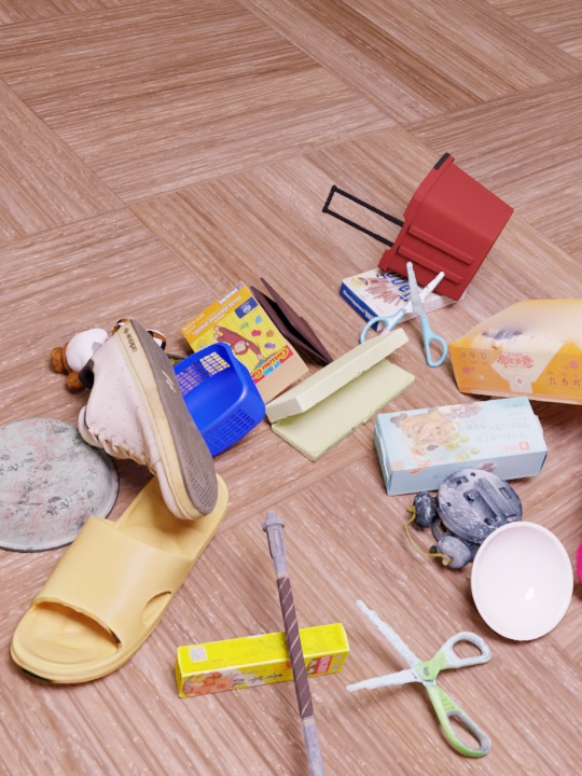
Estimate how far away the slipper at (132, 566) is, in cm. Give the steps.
Edge pixels: (217, 474), (79, 683)
Physical size across the view ≈ 22.5 cm
Apparent size = √((217 - 79)² + (683 - 474)²) = 250 px
Focal length ≈ 990 px
Distance = focal length × physical size / apparent size = 990 × 22.5 / 250 = 89.1 cm
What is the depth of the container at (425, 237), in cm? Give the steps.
Edge pixels: (331, 186), (461, 297)
Physical size across the view ≈ 21.2 cm
Apparent size = √((461 - 331)² + (297 - 186)²) = 171 px
Distance = focal length × physical size / apparent size = 990 × 21.2 / 171 = 122.7 cm
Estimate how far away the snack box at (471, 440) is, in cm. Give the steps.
Edge pixels: (378, 457), (544, 435)
Physical size across the view ≈ 17.8 cm
Apparent size = √((544 - 378)² + (457 - 435)²) = 167 px
Distance = focal length × physical size / apparent size = 990 × 17.8 / 167 = 105.5 cm
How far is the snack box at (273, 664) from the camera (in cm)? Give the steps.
Edge pixels: (175, 673), (348, 646)
Physical size across the view ≈ 15.2 cm
Apparent size = √((348 - 175)² + (673 - 646)²) = 175 px
Distance = focal length × physical size / apparent size = 990 × 15.2 / 175 = 86.0 cm
